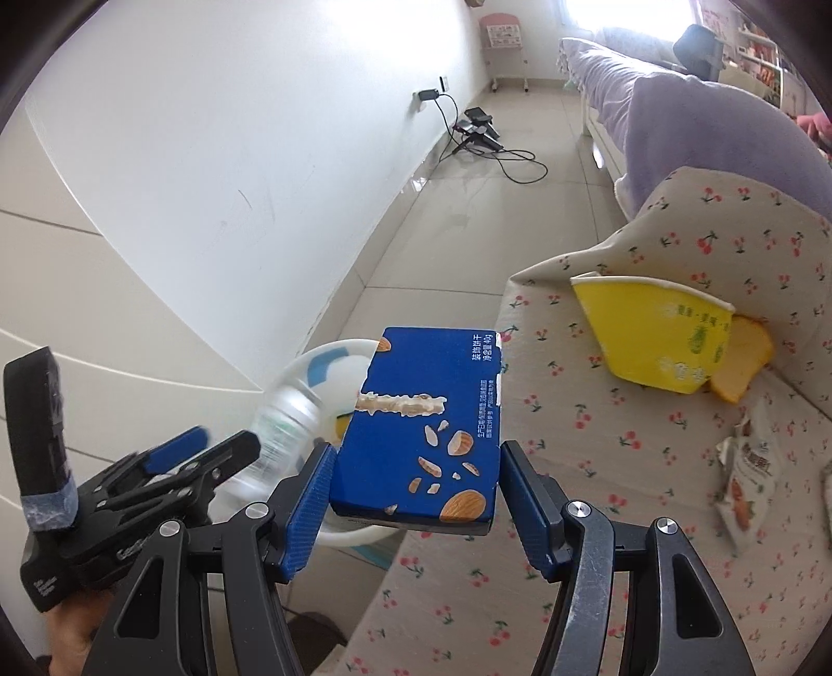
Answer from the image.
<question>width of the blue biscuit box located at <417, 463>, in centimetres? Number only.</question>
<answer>5.6</answer>
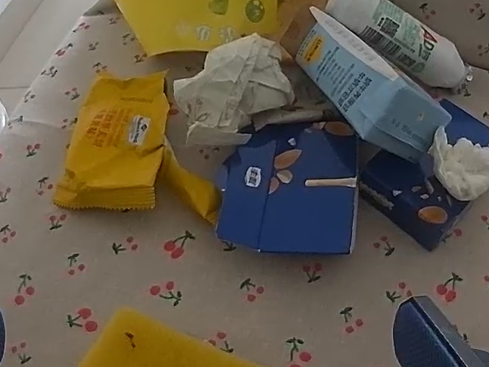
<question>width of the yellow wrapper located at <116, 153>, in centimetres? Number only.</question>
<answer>5.9</answer>
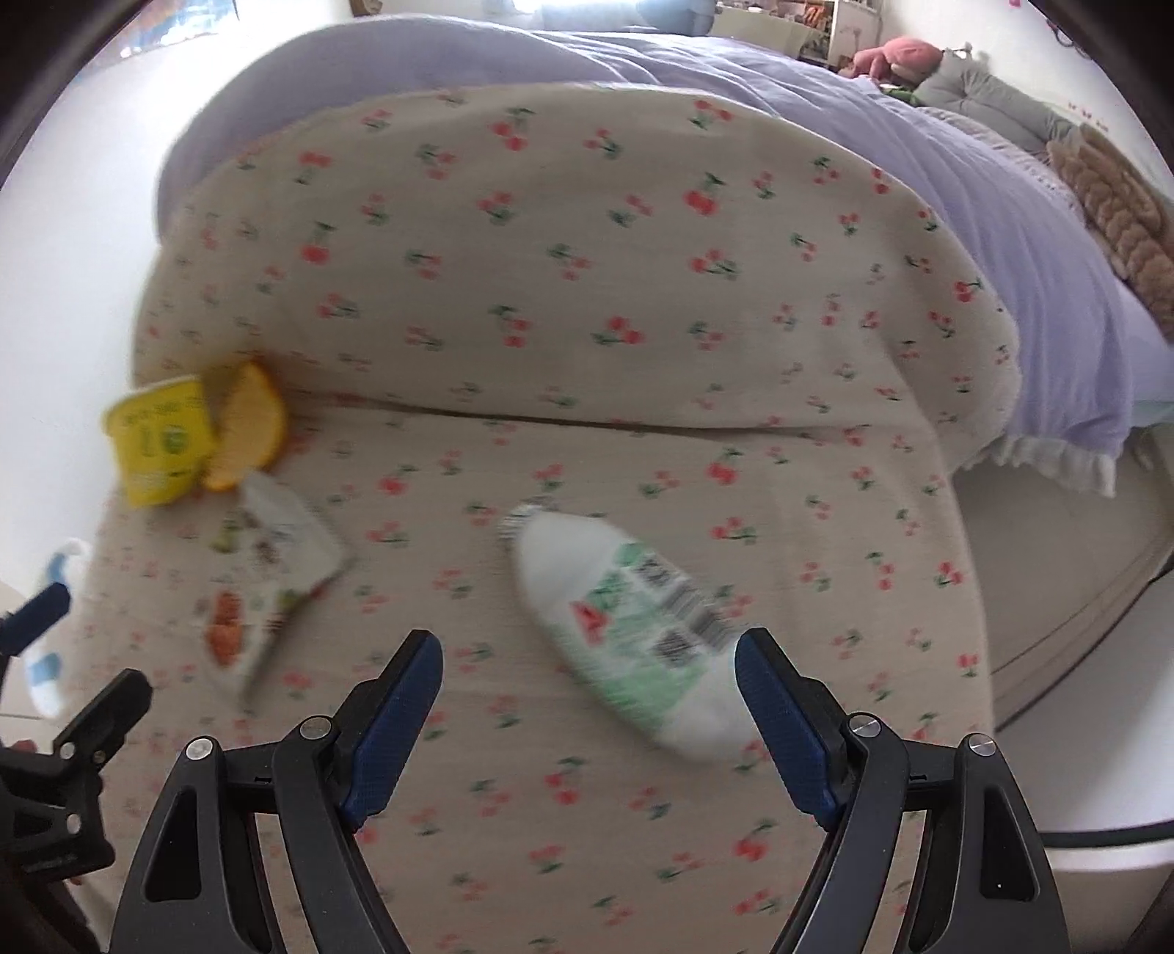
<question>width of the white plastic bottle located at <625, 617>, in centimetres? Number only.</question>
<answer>5.1</answer>
